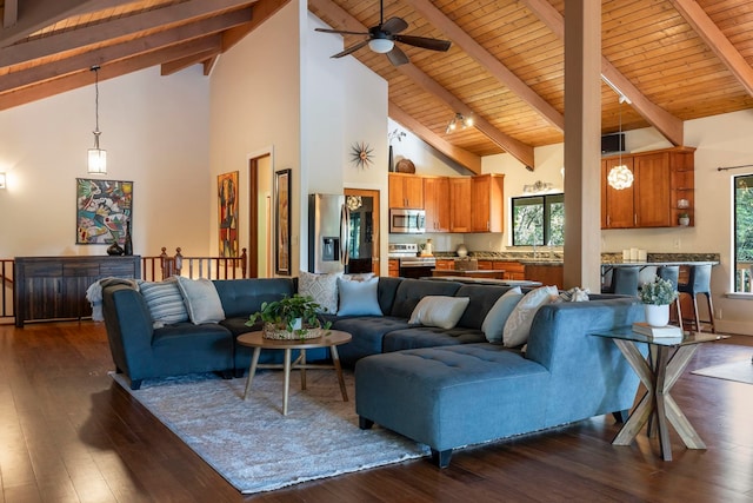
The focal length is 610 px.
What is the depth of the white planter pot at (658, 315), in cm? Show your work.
Edges: (644, 315), (669, 315)
Real span ≈ 13.8 cm
Apparent span = 669 − 644 = 25 px
Depth = focal length × real span / apparent span = 610 × 13.8 / 25 = 336.7 cm
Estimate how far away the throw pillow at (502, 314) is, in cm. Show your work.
Edges: (514, 287), (488, 342)
Real span ≈ 42.2 cm
Apparent span = √((514 − 488)² + (342 − 287)²) = 61 px
Depth = focal length × real span / apparent span = 610 × 42.2 / 61 = 422.0 cm
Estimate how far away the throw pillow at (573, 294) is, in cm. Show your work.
Edges: (556, 295), (589, 294)
Real span ≈ 21.8 cm
Apparent span = √((589 − 556)² + (295 − 294)²) = 33 px
Depth = focal length × real span / apparent span = 610 × 21.8 / 33 = 403.0 cm
